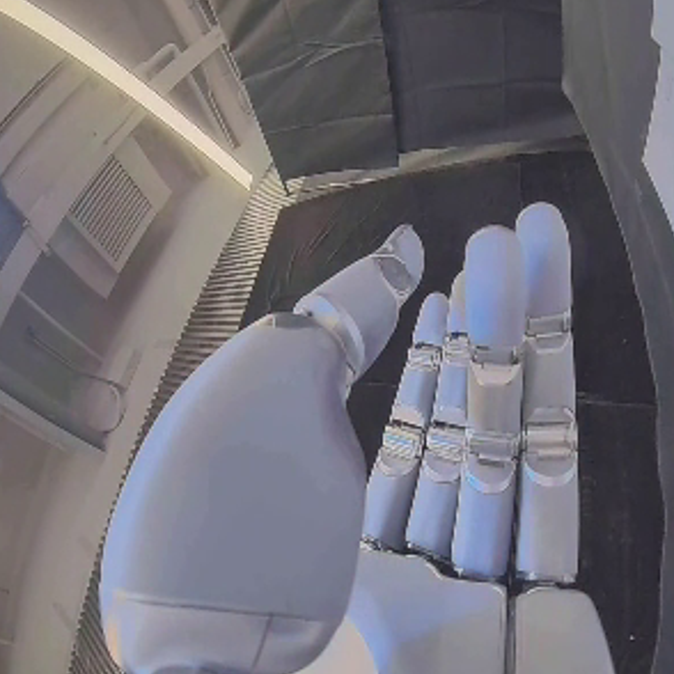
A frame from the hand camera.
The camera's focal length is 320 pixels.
**Question:** Say which is more distant from the camera: the spot at pixel <200, 205> or the spot at pixel <466, 51>.
**Answer:** spot at pixel <200, 205>

**Question:** Say which is more distant from the camera: the spot at pixel <299, 127> or the spot at pixel <310, 56>.
**Answer:** spot at pixel <299, 127>

**Question:** Say which is more distant from the camera: the spot at pixel <528, 79> or the spot at pixel <294, 214>.
**Answer:** spot at pixel <294, 214>

**Question:** How far does the camera sit from the spot at pixel <159, 53>? Measure in meters.
**Answer:** 1.48

**Question:** How far do you reckon the spot at pixel <466, 51> is from the spot at pixel <310, 56>? Measure in meters.
**Answer:** 0.60

